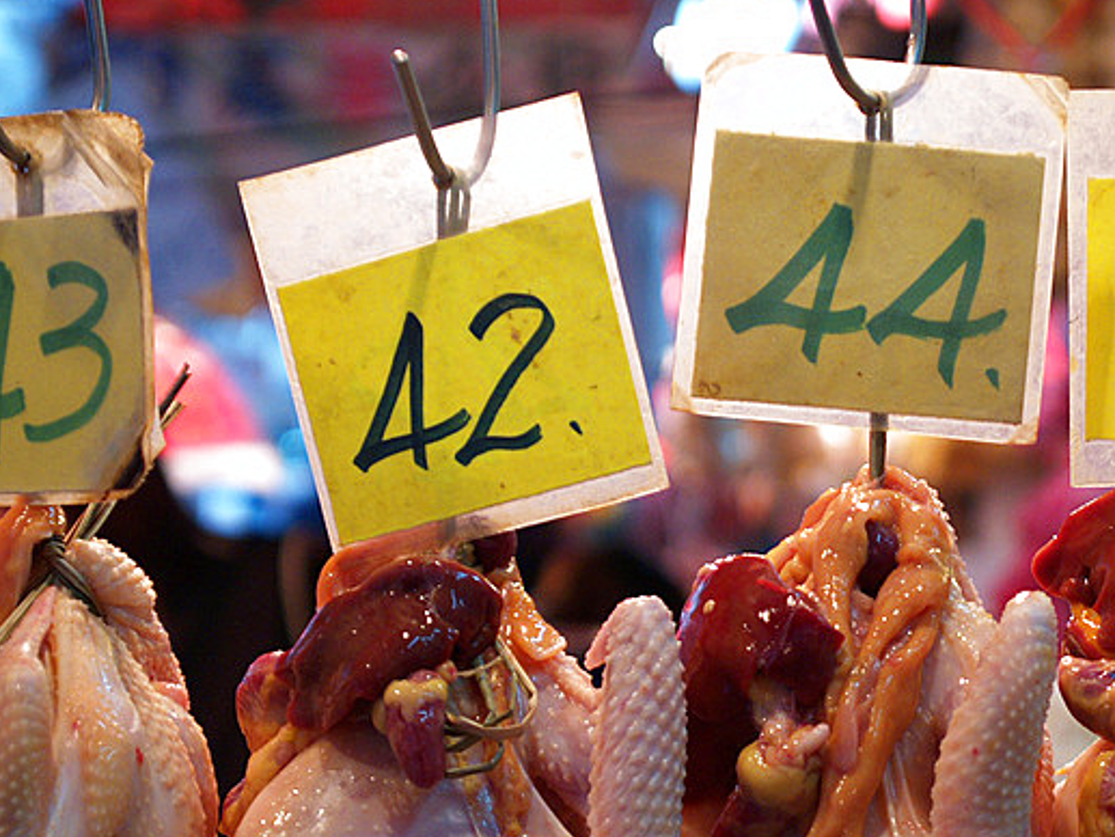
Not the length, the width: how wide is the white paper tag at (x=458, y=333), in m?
0.125 m

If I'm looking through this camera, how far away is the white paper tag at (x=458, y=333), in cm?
97.4 cm

